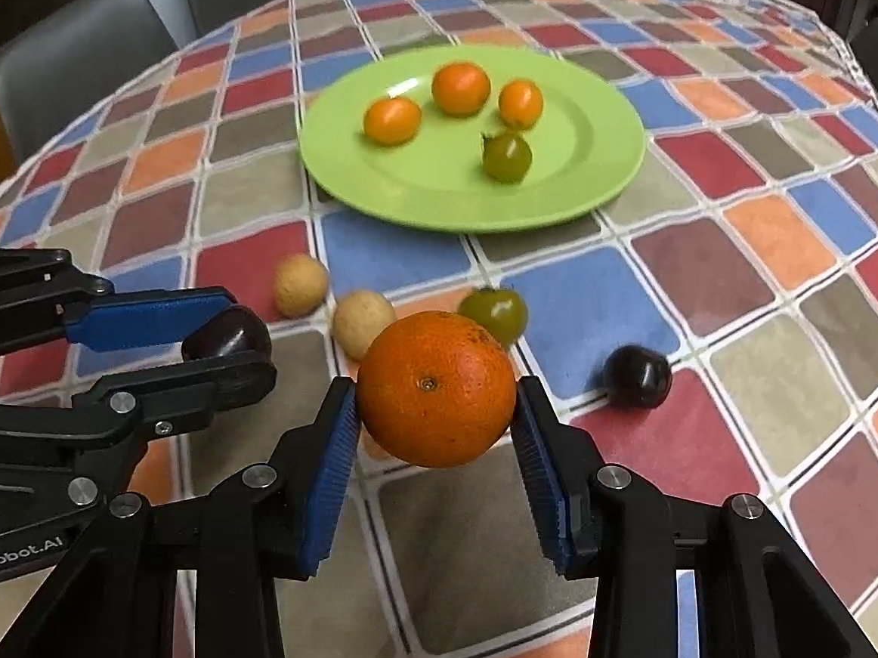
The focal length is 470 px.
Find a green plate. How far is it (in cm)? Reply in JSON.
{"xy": [589, 139], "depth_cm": 27.7}
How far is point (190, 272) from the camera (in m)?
0.233
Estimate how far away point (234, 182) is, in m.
0.284
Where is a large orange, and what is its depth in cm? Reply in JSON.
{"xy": [434, 378], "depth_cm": 10.0}
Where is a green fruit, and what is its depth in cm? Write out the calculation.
Location: (497, 310)
Edges: (472, 292), (524, 329)
Apparent size = sqrt((524 - 472)^2 + (329 - 292)^2) = 64 px
Real size: about 2.6 cm
Distance from the camera = focal length * real size / apparent size = 470 * 2.6 / 64 = 19.1 cm
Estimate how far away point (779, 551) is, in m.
0.049
